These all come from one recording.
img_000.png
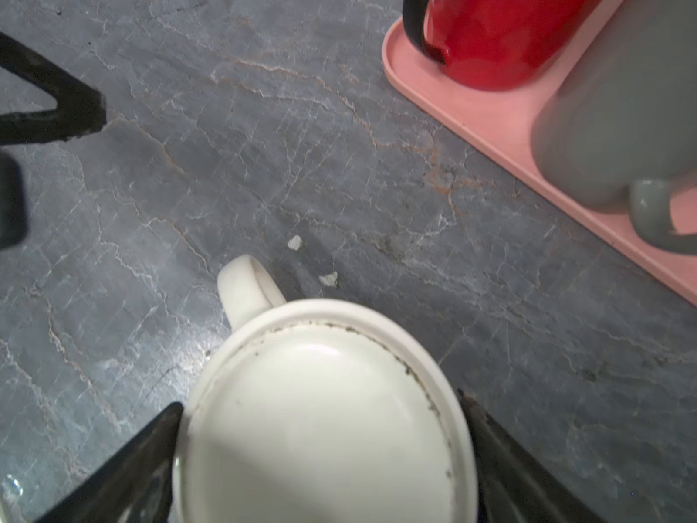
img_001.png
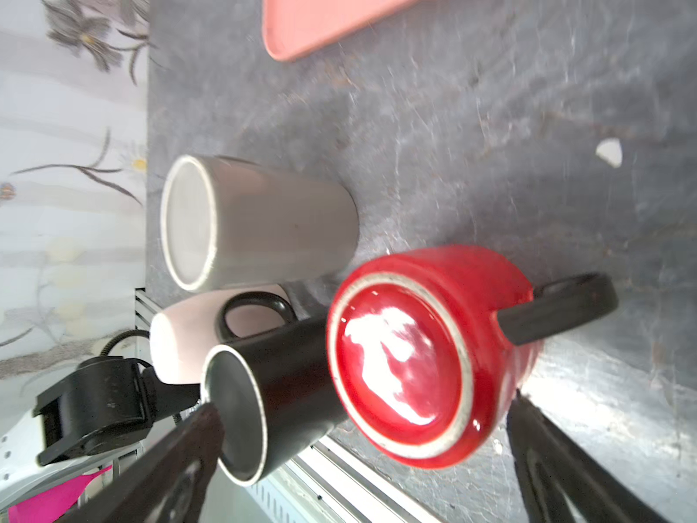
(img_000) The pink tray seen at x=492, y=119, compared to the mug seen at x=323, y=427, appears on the right side in the image.
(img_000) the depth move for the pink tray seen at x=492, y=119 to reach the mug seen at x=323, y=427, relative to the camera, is closer
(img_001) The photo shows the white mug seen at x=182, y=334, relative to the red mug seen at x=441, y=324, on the left.
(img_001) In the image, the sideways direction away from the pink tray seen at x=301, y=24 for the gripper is right.
